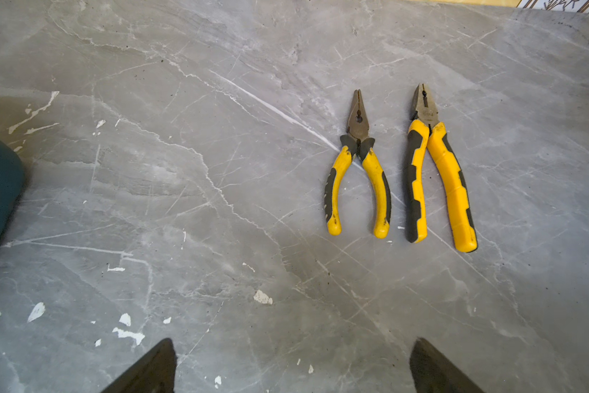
Euclidean distance to the long-nosed pliers at <356, 141> from fingertips ... 19.7 centimetres
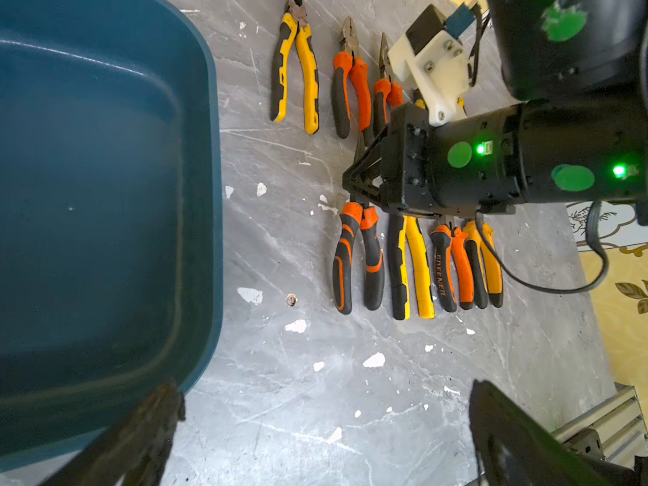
Euclidean distance to the pliers at <350, 63> from fingertips ... 35.0 centimetres
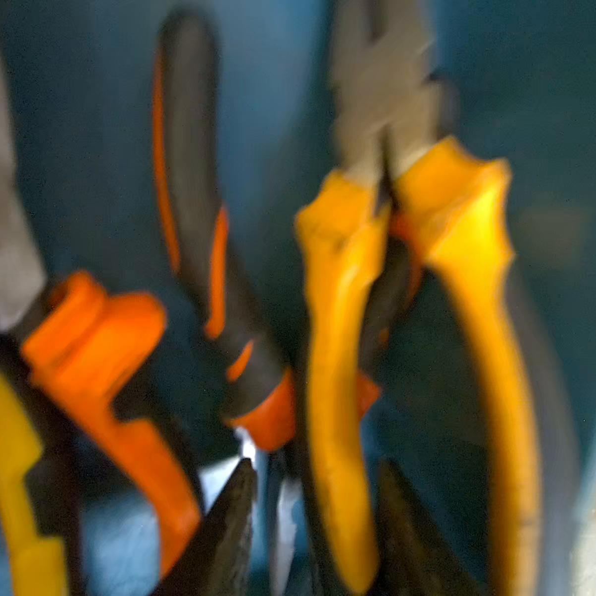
Euclidean distance to the heaped pliers at <407, 147> from fingertips ... 8.4 centimetres
